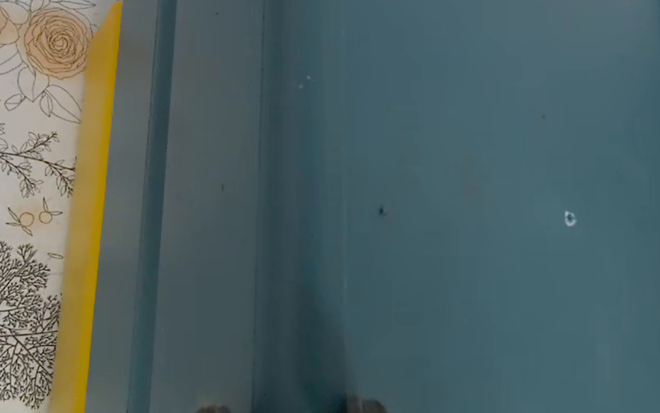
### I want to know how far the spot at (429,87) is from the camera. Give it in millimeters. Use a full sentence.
In camera coordinates, the spot at (429,87) has a depth of 134 mm.

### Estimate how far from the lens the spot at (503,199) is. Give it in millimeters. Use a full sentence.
The spot at (503,199) appears at a camera distance of 145 mm.

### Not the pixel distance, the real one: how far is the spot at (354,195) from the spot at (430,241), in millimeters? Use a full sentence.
The spot at (430,241) lies at a distance from the spot at (354,195) of about 24 mm.

